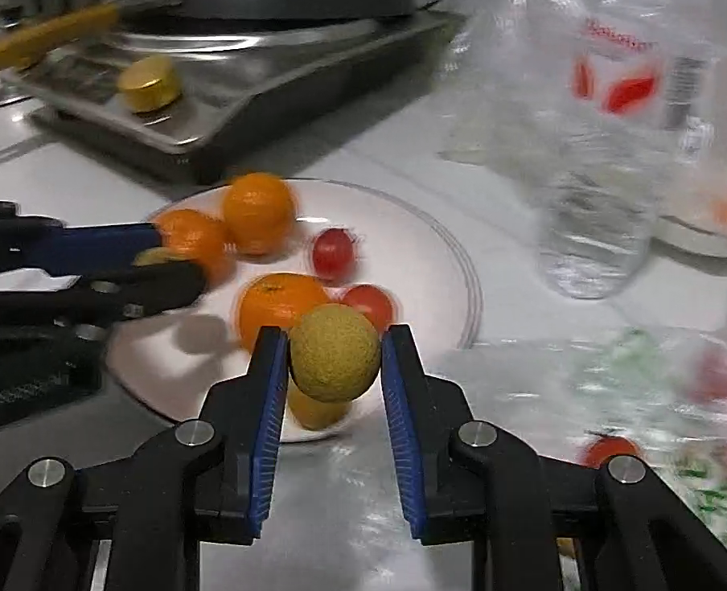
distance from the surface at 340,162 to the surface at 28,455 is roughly 29.9 cm
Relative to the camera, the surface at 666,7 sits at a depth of 16.3 cm.
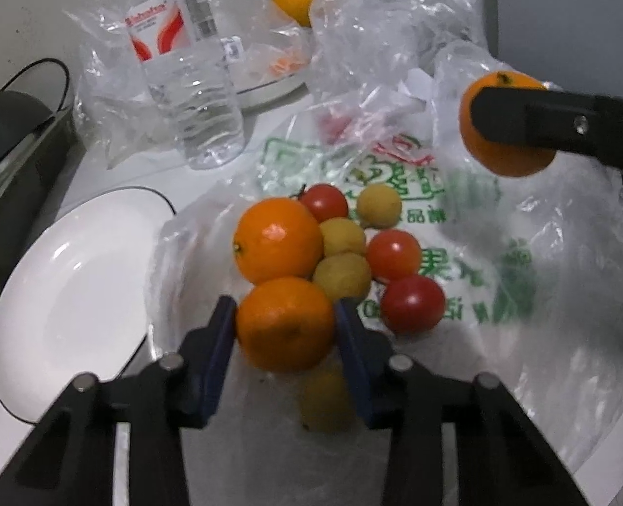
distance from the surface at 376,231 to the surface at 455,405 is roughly 11.5 cm
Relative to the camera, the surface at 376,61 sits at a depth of 17.9 cm.
